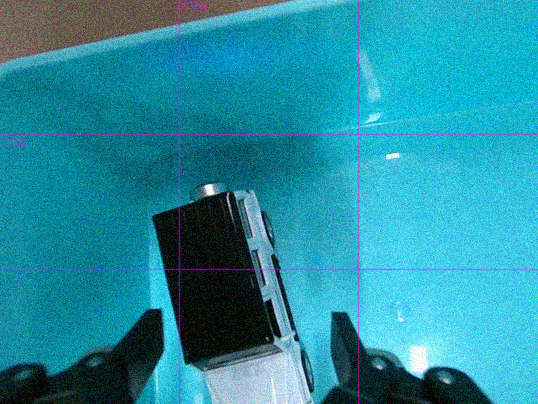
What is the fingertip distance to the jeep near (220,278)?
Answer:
31 mm.
